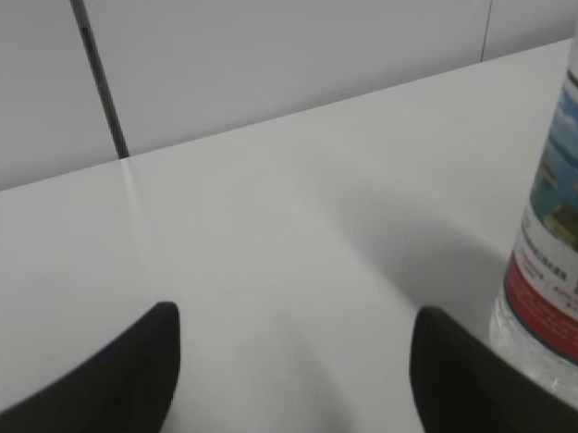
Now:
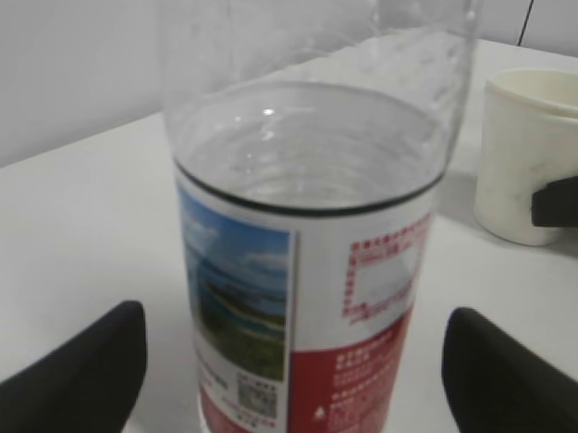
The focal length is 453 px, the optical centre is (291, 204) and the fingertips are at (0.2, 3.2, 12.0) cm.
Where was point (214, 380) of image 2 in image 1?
[550, 273]
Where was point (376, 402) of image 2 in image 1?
out of view
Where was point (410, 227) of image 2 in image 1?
out of view
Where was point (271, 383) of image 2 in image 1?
out of view
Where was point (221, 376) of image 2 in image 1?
[562, 268]
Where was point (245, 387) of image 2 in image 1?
out of view
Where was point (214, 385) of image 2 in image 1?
[547, 277]
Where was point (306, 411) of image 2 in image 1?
out of view
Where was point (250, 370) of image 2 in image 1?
out of view
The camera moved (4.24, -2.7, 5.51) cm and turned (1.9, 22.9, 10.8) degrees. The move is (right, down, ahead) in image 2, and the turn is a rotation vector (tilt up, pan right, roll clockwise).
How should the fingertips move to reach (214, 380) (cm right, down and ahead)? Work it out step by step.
In image 1: (550, 273)
Lens distortion: small
With the camera's turn undone = (550, 273) rotated by (-1.9, -22.9, -10.8) degrees = (355, 251)
Disparity in x = 355 - 214 = 141 px
Pixels from centre = 355 - 291 = 64 px
Depth = (focal length × move right - pixels from centre × move ahead) / disparity = (453 × 4.24 - 64 × 5.51) / 141 = (1920.72 - 352.64) / 141 = 1568.08 / 141 = 11.1 cm
Right of the camera = (x - centre x) × depth / focal length = (214 - 291) × 11.1 / 453 = -1.9 cm
Down from the camera = (y - centre y) × depth / focal length = (380 - 204) × 11.1 / 453 = 4.3 cm
Offset = (right, down, depth) - fingertips = (-1.9, 4.3, 11.1) - (0.2, 3.2, 12.0) = (-2.1, 1.1, -0.9) cm
Would the fingertips close on that exact spot? maybe
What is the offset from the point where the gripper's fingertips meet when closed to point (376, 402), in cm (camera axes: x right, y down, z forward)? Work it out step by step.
In image 1: out of view, so can't triangulate
Depth ≈ 11.7 cm
Right of the camera = (x - centre x) × depth / focal length = (376 - 291) × 11.7 / 453 = 2.2 cm
Down from the camera = (y - centre y) × depth / focal length = (402 - 204) × 11.7 / 453 = 5.1 cm
Offset = (right, down, depth) - fingertips = (2.2, 5.1, 11.7) - (0.2, 3.2, 12.0) = (2.0, 1.9, -0.3) cm
Would the fingertips close on that exact spot? maybe
